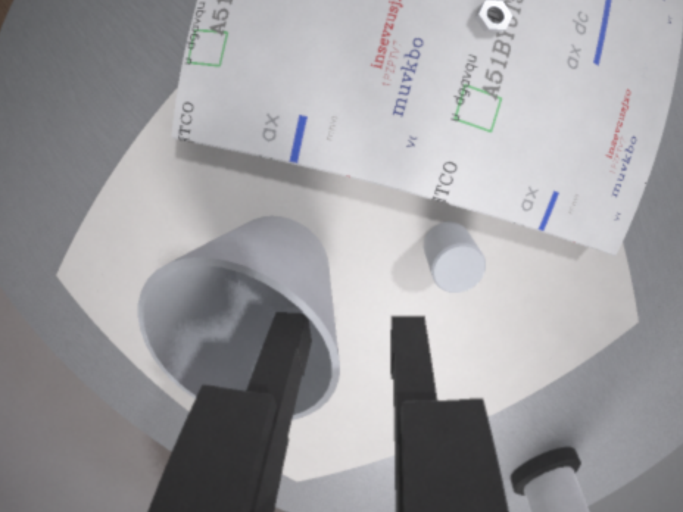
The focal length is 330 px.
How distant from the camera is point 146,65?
0.146 m

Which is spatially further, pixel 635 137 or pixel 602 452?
pixel 602 452

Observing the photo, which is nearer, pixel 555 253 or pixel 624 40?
pixel 624 40

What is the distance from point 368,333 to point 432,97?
0.145m

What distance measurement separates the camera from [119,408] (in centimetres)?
30.5

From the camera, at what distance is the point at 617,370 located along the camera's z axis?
0.219 metres

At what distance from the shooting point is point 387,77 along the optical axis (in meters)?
0.120

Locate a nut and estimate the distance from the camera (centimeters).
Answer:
(498, 11), 9.9 centimeters

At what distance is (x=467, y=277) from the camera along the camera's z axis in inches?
5.90

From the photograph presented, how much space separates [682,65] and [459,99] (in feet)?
0.607

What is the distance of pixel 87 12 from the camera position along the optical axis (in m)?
0.129

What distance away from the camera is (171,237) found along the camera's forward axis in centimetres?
19.1

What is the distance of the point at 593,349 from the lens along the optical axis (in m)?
0.205

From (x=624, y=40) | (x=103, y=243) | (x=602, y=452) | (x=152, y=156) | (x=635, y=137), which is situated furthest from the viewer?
(x=602, y=452)

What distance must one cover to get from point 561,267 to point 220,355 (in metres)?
0.207

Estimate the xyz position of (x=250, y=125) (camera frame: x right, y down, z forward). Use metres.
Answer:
(-0.041, -0.057, 0.134)

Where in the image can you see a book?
[408, 62]

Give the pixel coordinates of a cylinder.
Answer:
(454, 258)

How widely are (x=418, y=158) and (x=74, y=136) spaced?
0.748ft

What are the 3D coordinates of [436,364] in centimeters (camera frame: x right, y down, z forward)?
(6.5, 7.7, 21.7)

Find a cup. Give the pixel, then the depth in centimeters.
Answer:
[239,309], 18.6 centimeters
